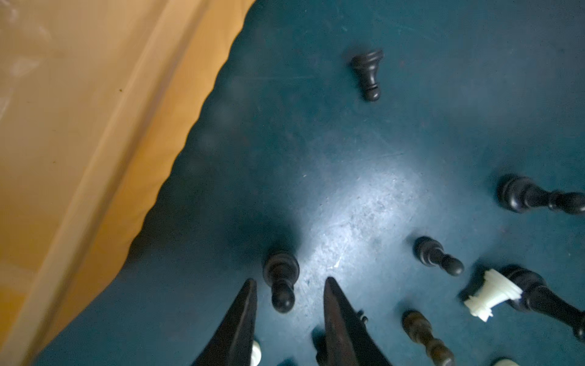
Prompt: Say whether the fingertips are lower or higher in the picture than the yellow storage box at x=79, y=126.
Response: Lower

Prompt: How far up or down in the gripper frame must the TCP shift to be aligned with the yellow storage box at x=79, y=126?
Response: 6.4 centimeters up

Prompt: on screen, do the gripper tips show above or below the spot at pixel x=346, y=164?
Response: Below

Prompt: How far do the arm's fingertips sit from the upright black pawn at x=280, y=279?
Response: 1.0 centimeters

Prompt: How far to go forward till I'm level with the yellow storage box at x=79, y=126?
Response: 4.0 centimeters

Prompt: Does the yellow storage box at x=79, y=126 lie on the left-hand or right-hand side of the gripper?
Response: Left

